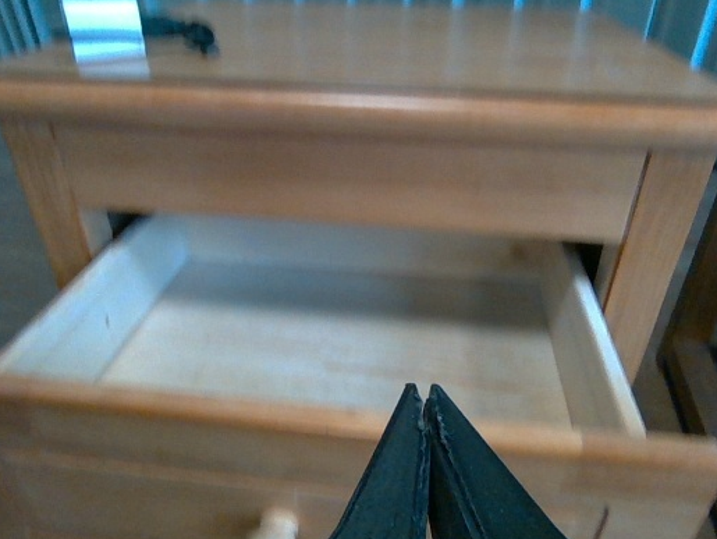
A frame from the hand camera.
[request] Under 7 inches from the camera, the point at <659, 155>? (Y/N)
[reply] N
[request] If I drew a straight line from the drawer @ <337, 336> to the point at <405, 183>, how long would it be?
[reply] My estimate is 5.9 inches.
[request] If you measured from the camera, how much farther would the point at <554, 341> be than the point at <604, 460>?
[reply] Something like 8.0 inches.
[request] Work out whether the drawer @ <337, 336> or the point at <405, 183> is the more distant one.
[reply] I'd go with the drawer @ <337, 336>.
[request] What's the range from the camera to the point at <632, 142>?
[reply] About 12.0 inches.
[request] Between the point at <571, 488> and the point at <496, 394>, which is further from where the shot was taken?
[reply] The point at <496, 394> is deeper.
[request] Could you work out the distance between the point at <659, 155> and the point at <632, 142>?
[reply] I get 0.9 inches.
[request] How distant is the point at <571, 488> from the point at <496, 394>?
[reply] About 6.2 inches.
